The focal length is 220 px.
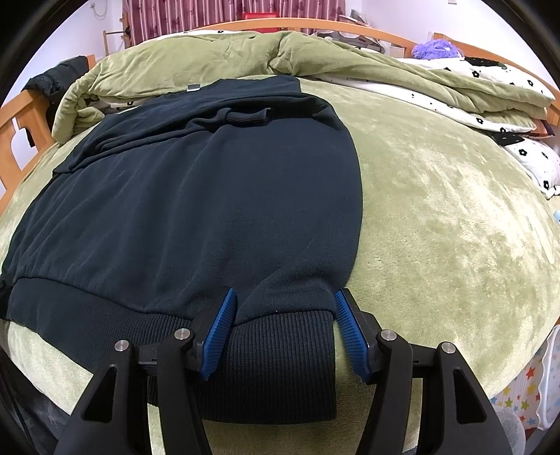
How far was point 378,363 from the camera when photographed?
65 mm

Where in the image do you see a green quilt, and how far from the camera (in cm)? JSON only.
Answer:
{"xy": [228, 60], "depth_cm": 48.1}

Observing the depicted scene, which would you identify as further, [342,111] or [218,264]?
[342,111]

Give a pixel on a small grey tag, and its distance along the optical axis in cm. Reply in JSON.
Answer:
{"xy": [193, 88], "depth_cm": 43.7}

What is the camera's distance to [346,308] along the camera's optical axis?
3.77 inches

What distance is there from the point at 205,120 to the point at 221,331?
254 mm

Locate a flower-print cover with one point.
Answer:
[490, 102]

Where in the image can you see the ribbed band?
(277, 350)

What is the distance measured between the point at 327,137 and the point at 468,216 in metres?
0.169

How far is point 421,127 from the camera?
0.280 meters

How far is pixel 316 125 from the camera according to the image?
237 millimetres

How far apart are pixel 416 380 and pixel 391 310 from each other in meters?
0.044

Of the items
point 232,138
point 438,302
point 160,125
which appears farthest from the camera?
point 160,125

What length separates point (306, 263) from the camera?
0.116 m

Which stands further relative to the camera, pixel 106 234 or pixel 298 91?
pixel 298 91

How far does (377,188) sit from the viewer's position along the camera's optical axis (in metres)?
0.166

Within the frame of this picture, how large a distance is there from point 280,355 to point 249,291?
0.039 m

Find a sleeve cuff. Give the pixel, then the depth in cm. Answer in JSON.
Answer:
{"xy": [245, 117], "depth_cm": 23.6}

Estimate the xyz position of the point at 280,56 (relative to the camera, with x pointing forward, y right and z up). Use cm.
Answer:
(47.3, -1.2, 54.5)

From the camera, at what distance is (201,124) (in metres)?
0.237

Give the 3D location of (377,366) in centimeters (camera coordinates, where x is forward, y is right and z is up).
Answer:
(6.3, 3.4, -4.6)

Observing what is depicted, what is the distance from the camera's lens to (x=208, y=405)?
0.073 meters
